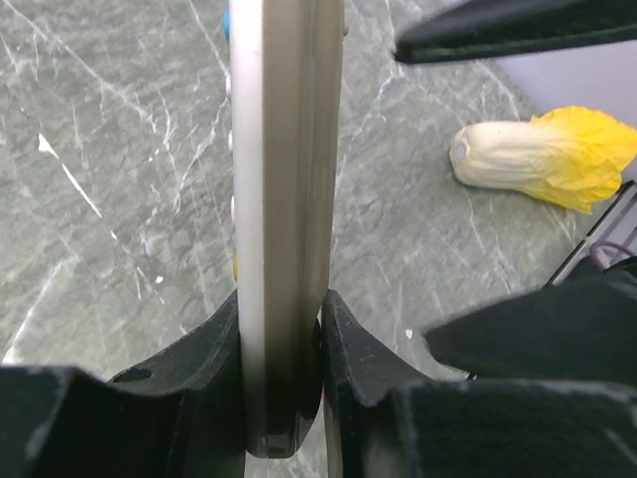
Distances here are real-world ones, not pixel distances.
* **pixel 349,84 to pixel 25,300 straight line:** 42 cm
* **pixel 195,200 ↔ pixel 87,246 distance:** 10 cm
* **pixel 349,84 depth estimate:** 54 cm
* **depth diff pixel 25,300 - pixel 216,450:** 25 cm
